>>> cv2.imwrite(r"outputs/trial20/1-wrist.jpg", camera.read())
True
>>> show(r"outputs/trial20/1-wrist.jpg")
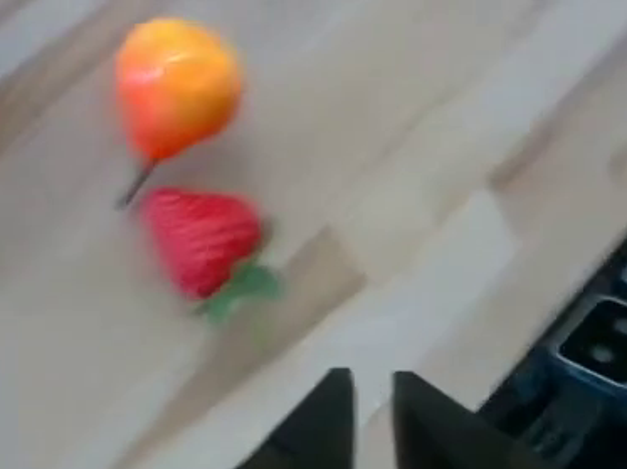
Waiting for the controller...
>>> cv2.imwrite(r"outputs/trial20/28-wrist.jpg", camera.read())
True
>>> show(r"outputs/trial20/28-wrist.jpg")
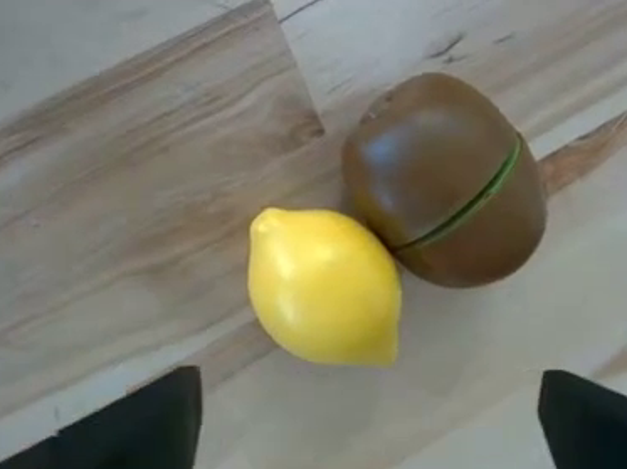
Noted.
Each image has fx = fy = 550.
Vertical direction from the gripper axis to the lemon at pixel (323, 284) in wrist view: Up.
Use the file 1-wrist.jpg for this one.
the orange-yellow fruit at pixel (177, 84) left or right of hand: Left.
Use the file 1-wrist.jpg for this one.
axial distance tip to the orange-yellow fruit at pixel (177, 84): 2 inches.
